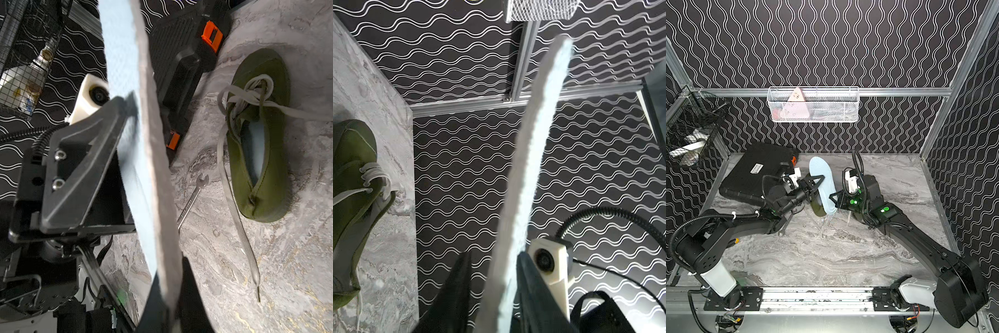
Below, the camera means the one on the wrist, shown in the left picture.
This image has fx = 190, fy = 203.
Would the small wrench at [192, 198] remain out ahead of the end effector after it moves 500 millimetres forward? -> no
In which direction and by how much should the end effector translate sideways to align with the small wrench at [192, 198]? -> 3.3 centimetres to the right.
